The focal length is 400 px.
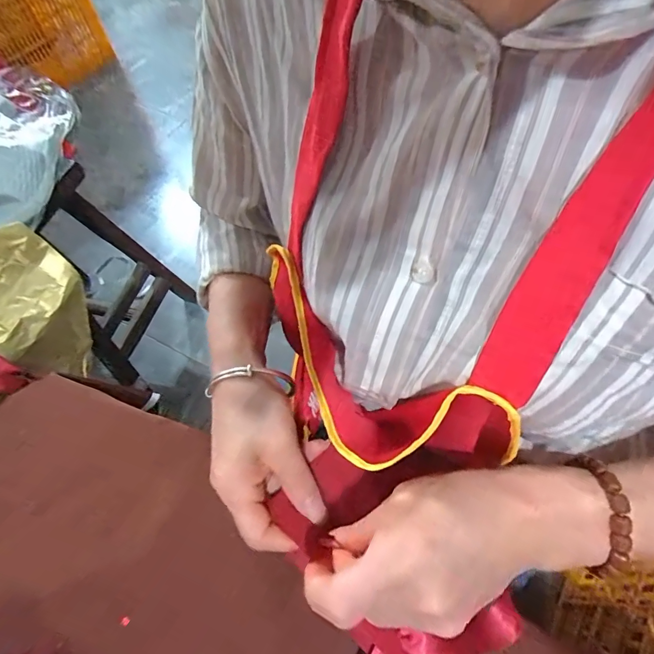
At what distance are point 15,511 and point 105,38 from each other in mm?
2372

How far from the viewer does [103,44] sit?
75.31 inches

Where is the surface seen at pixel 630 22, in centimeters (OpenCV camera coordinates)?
(8.5, -8.5, 11.3)

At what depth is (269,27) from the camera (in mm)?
197

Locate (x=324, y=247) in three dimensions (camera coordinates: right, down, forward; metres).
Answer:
(-0.001, -0.039, 0.197)

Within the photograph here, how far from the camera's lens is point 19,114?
664mm

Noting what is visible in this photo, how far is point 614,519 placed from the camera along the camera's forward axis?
190 millimetres

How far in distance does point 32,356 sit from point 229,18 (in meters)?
0.395

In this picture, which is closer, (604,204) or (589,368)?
(604,204)

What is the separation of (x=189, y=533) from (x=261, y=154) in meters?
0.274

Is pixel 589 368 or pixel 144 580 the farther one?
pixel 144 580

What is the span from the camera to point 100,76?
6.283ft

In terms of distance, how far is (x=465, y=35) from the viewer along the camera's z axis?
0.138 metres

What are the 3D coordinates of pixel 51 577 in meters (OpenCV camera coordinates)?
(-0.190, 0.173, 0.270)

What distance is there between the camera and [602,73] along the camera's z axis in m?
0.128

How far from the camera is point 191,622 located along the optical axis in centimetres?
26.4

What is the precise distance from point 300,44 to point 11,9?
7.166ft

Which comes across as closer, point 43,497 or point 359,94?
point 359,94

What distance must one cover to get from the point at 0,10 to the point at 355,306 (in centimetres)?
222.0

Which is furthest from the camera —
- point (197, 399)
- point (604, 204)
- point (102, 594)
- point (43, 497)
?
point (197, 399)

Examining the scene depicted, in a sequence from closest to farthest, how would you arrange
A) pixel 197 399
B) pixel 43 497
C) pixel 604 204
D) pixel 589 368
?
pixel 604 204 < pixel 589 368 < pixel 43 497 < pixel 197 399

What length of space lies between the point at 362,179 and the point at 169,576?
0.289m

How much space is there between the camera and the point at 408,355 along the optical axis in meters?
0.202
